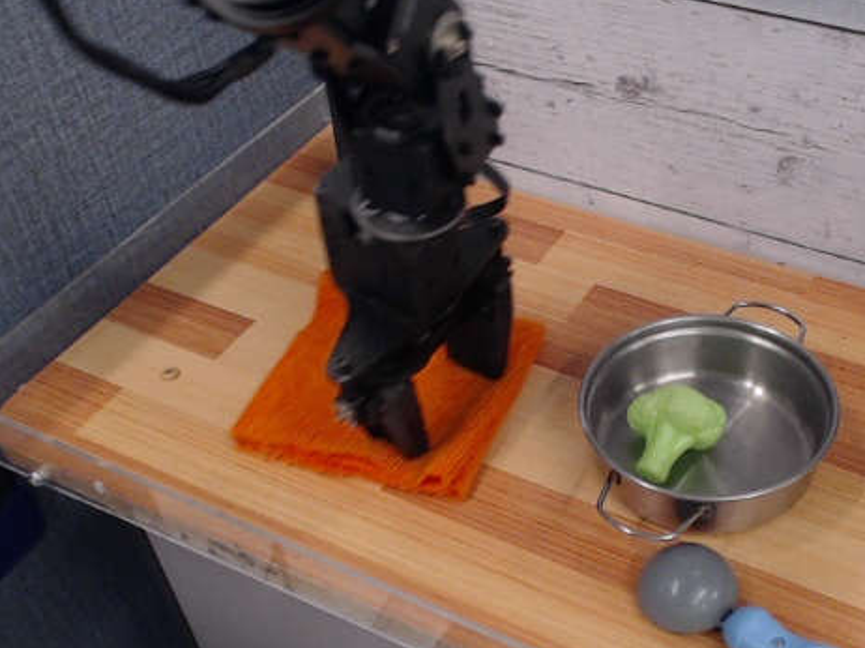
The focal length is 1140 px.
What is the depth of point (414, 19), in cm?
32.6
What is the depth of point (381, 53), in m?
0.313
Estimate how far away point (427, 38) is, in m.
0.337
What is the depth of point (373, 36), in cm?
31.6
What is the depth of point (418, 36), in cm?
33.1
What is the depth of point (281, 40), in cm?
32.0
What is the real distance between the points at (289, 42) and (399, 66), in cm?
3.1
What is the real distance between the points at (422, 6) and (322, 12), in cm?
5.3
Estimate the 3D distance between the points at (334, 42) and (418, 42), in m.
0.031
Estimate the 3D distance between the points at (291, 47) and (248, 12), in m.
0.050
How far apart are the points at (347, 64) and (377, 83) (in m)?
0.016
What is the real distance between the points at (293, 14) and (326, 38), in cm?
3.1
